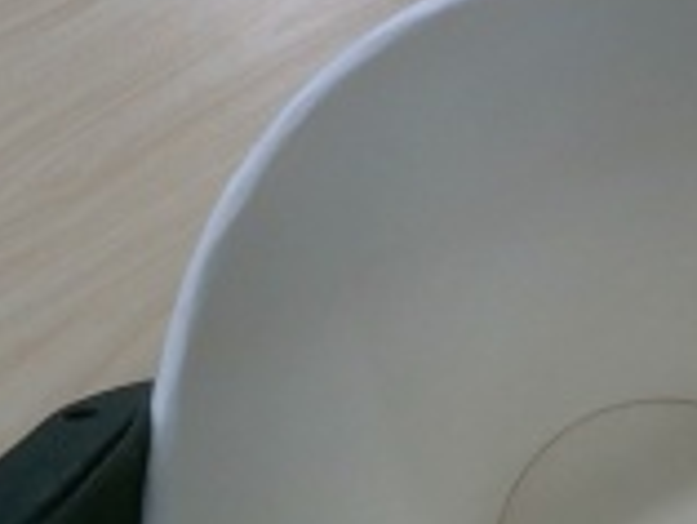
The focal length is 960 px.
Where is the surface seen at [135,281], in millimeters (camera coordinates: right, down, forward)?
(-55, 6, 266)

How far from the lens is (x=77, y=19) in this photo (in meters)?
0.325

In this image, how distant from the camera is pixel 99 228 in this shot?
280 millimetres

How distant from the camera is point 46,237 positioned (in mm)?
286

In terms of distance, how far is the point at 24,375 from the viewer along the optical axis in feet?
0.868

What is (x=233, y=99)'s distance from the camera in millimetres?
286

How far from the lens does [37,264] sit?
28.2 cm

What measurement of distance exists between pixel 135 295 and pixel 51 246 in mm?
34

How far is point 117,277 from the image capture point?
27.0 centimetres

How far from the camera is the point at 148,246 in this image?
0.271 meters

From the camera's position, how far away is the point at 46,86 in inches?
12.43

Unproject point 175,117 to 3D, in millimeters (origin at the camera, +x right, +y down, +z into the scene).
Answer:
(-47, -40, 291)

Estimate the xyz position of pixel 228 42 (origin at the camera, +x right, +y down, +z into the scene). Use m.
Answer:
(-0.033, -0.064, 0.297)
